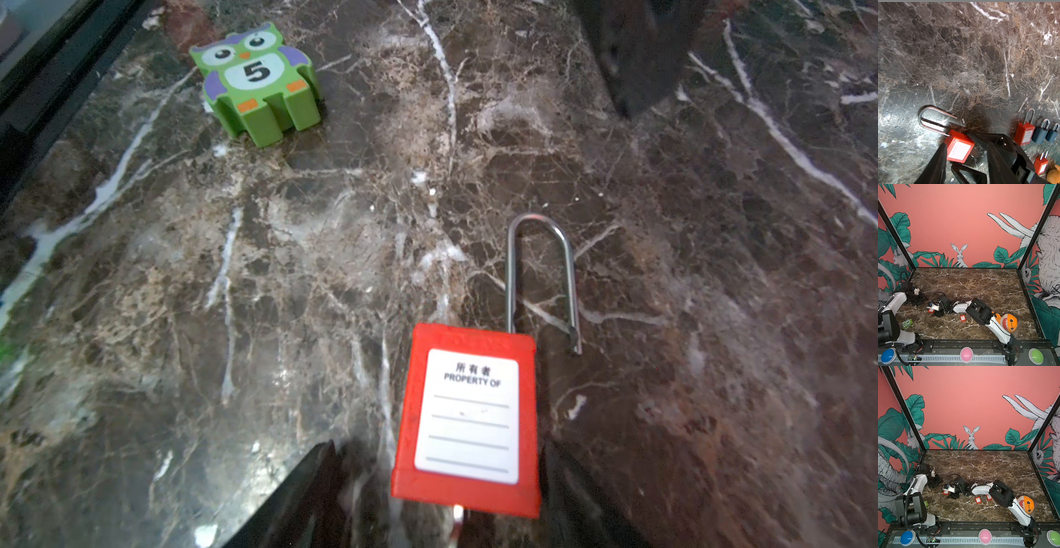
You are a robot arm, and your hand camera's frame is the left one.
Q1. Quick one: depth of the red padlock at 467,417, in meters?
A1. Depth: 0.090 m.

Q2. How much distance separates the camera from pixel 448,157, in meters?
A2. Roughly 0.159 m.

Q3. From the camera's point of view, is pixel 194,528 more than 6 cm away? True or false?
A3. true

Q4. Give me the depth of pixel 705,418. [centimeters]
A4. About 10.5 cm from the camera.

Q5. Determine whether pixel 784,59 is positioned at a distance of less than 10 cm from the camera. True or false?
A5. false

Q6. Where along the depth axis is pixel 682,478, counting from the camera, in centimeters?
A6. Close to 9.8 cm.

